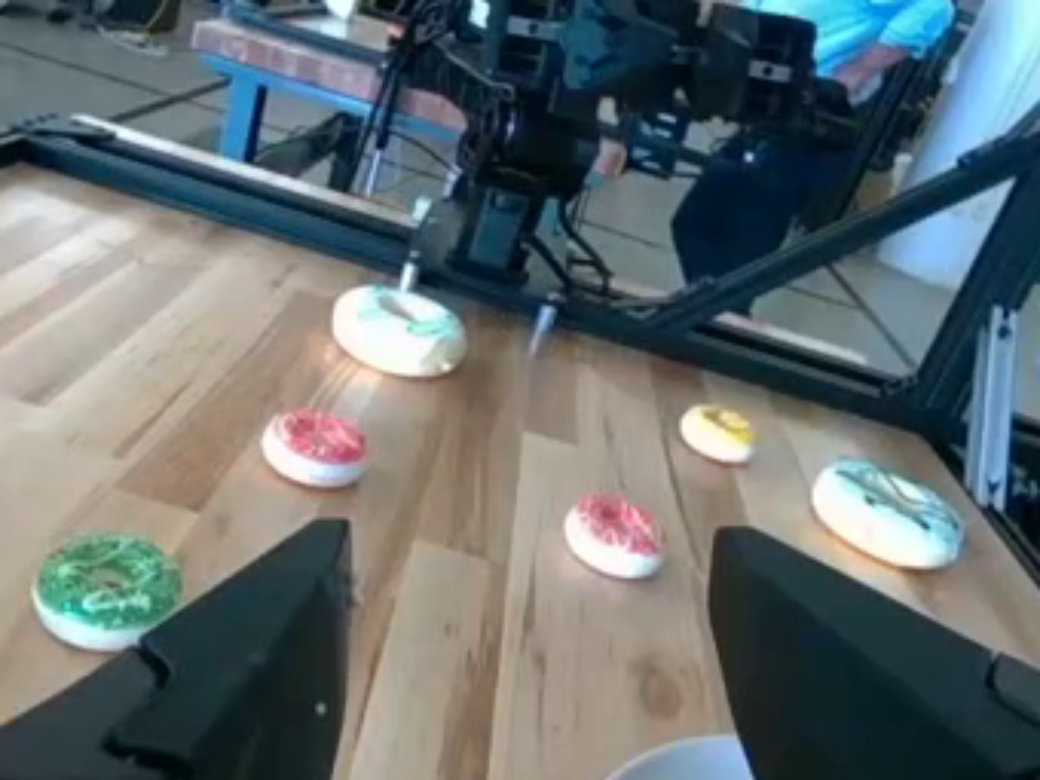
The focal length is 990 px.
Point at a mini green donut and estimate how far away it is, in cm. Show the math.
Location: (111, 579)
Edges: (35, 593), (182, 593)
Size in the image = 182 - 35 = 147 px
Actual size ≈ 4.7 cm
Depth = focal length · actual size / size in the image = 990 · 4.7 / 147 = 31.7 cm
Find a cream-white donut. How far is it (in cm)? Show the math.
Location: (399, 331)
Edges: (335, 320), (467, 346)
Size in the image = √((467 - 335)² + (346 - 320)²) = 135 px
Actual size ≈ 8.3 cm
Depth = focal length · actual size / size in the image = 990 · 8.3 / 135 = 60.9 cm
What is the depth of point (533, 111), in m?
0.69
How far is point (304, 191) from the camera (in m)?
0.85
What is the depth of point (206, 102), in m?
4.08
